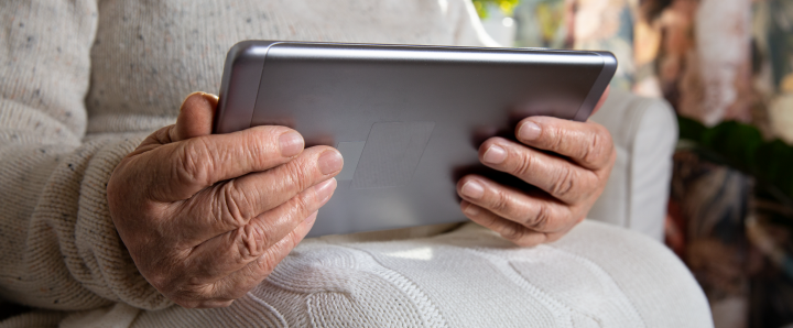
1. If I drew a straight line from the point at [24, 243] to the digital tablet at pixel [402, 113], how long would it be in m?
0.279
2. The point at [345, 82] or the point at [24, 243]: which one is nearer the camera?
point at [345, 82]
3. Report the depth value at the digital tablet at pixel [402, 113]. In m, please.
0.344
4. dist the point at [345, 82] to the point at [675, 282] in m?
0.299
